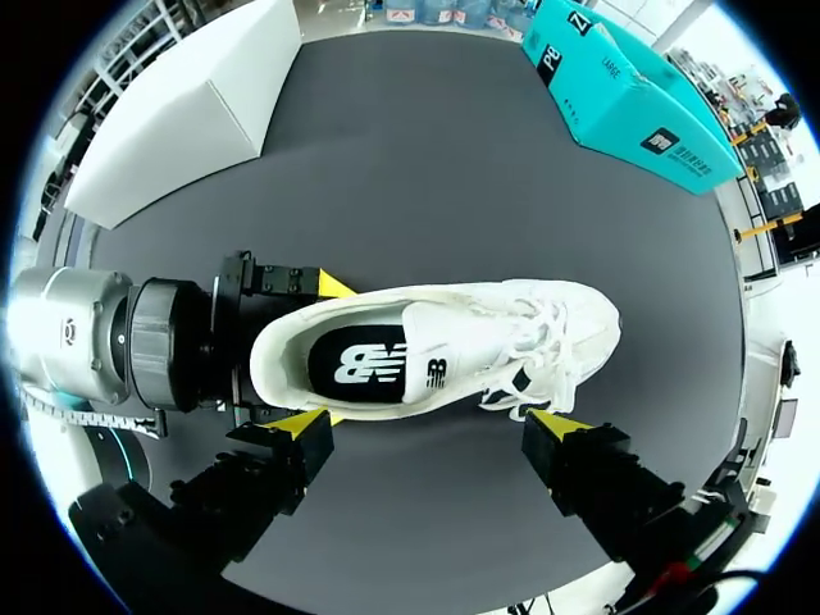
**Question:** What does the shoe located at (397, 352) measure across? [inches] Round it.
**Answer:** About 3in.

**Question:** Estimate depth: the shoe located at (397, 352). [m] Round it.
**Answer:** Roughly 0.20m.

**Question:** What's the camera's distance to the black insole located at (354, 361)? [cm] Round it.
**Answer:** About 19cm.

